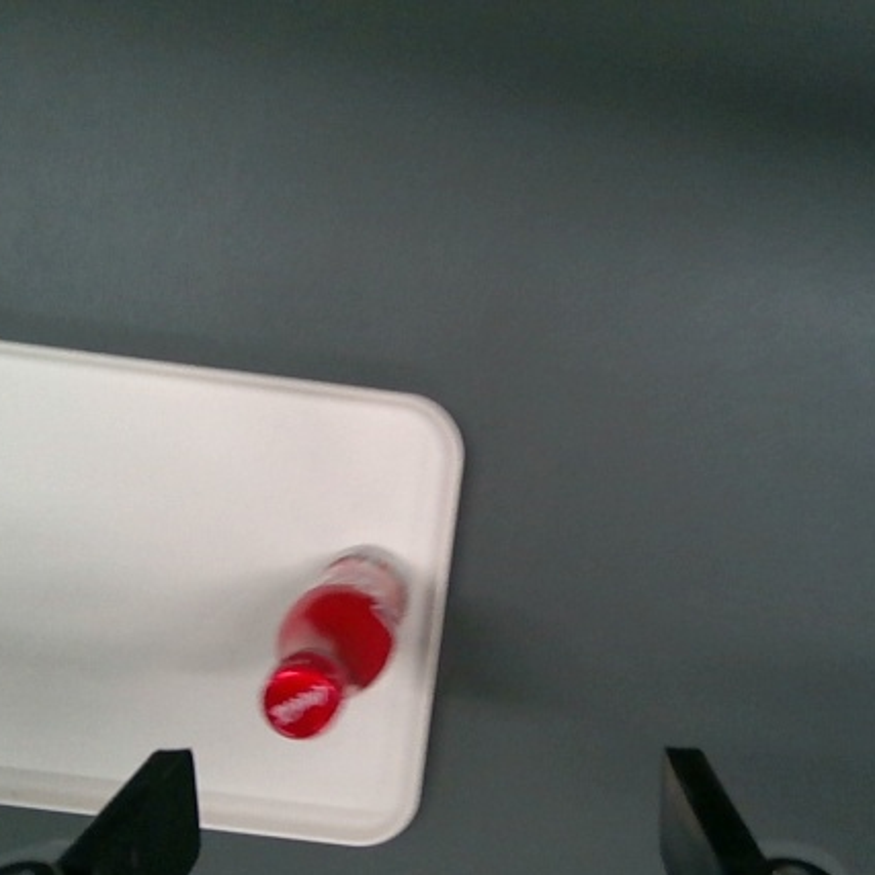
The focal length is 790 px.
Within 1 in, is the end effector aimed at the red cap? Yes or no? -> No.
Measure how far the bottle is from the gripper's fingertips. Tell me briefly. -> The bottle is 6.5 in away.
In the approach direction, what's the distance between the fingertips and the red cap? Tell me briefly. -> Around 4.6 in forward.
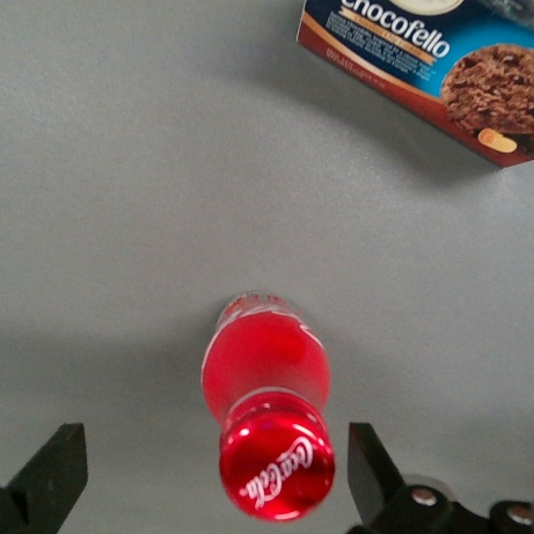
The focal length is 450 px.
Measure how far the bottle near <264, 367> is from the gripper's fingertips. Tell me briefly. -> The bottle near <264, 367> is 1.2 in away.
